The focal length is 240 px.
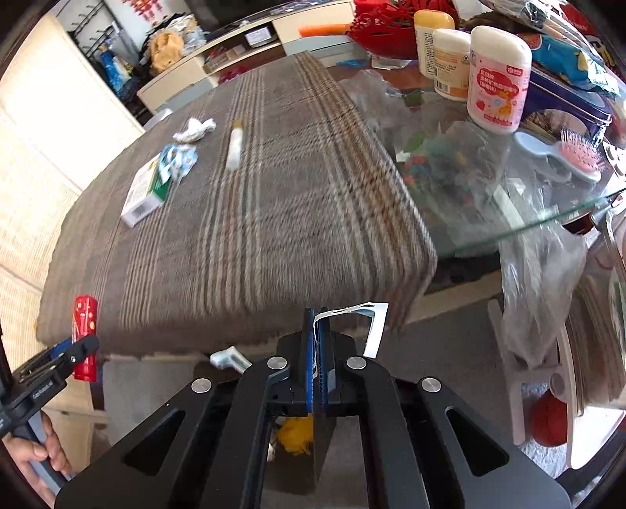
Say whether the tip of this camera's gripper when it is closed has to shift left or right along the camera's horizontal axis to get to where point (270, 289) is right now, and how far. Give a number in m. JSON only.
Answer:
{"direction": "left", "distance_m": 0.029}

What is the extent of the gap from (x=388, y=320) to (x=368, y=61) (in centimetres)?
157.8

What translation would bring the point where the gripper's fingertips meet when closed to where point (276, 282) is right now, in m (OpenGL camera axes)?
(-0.025, 0.020, -0.027)

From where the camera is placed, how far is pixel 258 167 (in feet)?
0.71

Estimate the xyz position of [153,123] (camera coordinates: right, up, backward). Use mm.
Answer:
(-959, 806, -1048)

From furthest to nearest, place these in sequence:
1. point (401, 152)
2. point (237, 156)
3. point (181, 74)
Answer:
point (181, 74)
point (401, 152)
point (237, 156)

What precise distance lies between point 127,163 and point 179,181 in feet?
1.10

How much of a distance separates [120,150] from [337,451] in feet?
4.84

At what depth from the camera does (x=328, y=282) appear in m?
0.15

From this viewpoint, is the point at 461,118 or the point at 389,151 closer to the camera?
the point at 461,118

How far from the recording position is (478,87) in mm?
136

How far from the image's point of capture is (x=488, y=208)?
0.23 m

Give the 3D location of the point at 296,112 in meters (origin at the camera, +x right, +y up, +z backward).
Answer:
(-0.019, 0.172, -0.249)

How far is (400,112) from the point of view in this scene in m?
0.35

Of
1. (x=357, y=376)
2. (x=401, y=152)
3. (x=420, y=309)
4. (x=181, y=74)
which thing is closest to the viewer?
(x=357, y=376)

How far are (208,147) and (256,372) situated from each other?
0.994 feet

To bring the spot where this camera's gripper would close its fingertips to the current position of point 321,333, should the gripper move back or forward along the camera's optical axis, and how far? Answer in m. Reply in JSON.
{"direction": "back", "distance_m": 0.032}

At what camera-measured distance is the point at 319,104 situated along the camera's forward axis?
0.804ft

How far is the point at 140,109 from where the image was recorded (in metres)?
1.30

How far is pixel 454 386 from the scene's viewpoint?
384 millimetres

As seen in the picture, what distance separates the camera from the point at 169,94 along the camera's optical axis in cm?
110.8

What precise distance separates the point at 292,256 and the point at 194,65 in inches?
63.56

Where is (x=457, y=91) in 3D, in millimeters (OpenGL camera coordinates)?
(160, 184, -184)

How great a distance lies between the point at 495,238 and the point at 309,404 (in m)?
0.16

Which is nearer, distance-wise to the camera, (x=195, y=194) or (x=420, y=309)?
(x=195, y=194)

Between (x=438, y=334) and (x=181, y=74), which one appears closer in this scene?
(x=438, y=334)

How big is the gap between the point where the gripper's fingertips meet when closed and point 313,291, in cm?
2.6
